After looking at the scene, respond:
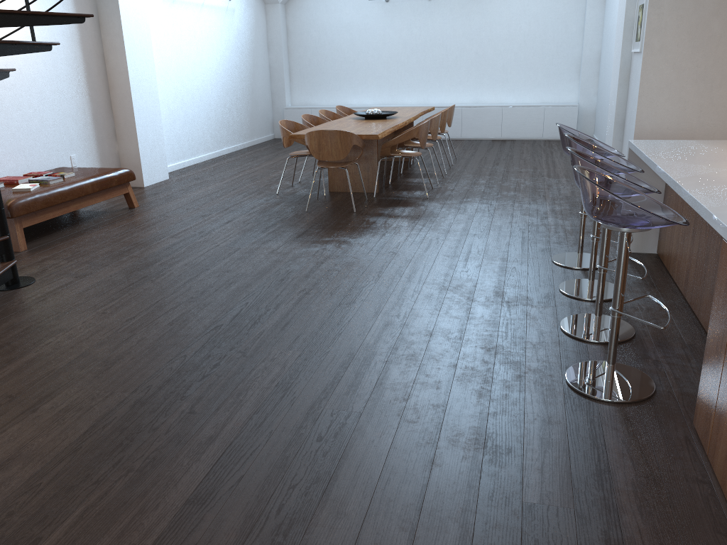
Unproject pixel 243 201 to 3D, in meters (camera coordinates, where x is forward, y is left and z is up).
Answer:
(7.08, 1.35, 0.79)

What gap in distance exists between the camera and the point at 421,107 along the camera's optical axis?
32.2ft

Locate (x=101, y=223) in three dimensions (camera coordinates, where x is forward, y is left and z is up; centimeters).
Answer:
(629, 261, 49)

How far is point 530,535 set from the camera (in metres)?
2.04

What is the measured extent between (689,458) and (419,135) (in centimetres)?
499

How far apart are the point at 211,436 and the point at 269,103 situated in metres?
10.8

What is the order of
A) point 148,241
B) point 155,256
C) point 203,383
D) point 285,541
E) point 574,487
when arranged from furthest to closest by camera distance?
point 148,241
point 155,256
point 203,383
point 574,487
point 285,541

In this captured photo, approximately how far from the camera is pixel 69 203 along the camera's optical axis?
5976 millimetres

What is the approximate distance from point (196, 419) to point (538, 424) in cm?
148

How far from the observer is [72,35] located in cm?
711

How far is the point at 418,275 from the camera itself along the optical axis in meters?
4.52

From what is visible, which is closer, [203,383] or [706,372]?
[706,372]

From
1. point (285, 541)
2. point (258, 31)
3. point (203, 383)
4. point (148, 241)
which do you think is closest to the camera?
point (285, 541)

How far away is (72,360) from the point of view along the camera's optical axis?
3.36 m

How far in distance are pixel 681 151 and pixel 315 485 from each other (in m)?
3.25

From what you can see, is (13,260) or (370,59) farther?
(370,59)

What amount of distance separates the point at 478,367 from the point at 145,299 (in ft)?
7.58

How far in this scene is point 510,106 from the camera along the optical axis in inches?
451

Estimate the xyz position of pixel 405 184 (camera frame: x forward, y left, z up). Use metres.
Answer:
(7.78, -0.51, 1.08)

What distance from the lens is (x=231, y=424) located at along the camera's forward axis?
272 cm

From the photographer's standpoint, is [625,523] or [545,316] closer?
[625,523]

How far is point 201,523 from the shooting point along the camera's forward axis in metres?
2.14

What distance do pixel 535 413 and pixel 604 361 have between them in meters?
0.64
